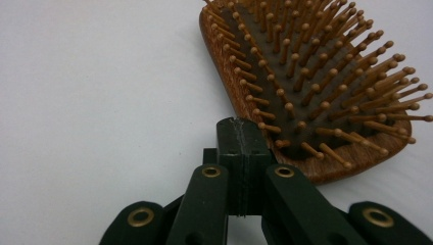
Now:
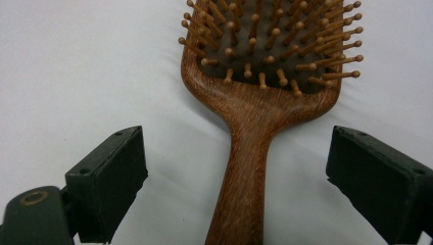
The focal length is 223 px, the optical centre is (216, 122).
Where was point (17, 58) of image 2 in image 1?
[65, 13]
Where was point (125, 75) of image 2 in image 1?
[151, 36]
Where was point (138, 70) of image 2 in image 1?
[163, 35]
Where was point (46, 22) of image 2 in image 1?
out of view
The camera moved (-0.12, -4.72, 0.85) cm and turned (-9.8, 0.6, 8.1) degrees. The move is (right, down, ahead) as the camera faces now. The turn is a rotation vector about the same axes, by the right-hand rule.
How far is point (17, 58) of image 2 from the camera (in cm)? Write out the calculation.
In image 1: (65, 13)
Lens distortion: small
Without the rotation = (65, 13) rotated by (9.8, -0.6, -8.1) degrees = (28, -14)
Disparity in y = -14 − 58 = -72 px
Pixels from centre = -14 − 122 = -136 px
Depth = (focal length × move down − pixels from centre × move ahead) / disparity = (223 × (-4.72) − (-136) × 0.85) / (-72) = (-1052.56 − (-115.6)) / (-72) = -936.96 / (-72) = 13.0 cm
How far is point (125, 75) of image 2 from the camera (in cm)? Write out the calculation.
In image 1: (151, 36)
Lens distortion: small
Without the rotation = (151, 36) rotated by (9.8, -0.6, -8.1) degrees = (128, 0)
Disparity in y = 0 − 75 = -75 px
Pixels from centre = 0 − 122 = -122 px
Depth = (focal length × move down − pixels from centre × move ahead) / disparity = (223 × (-4.72) − (-122) × 0.85) / (-75) = (-1052.56 − (-103.7)) / (-75) = -948.86 / (-75) = 12.7 cm
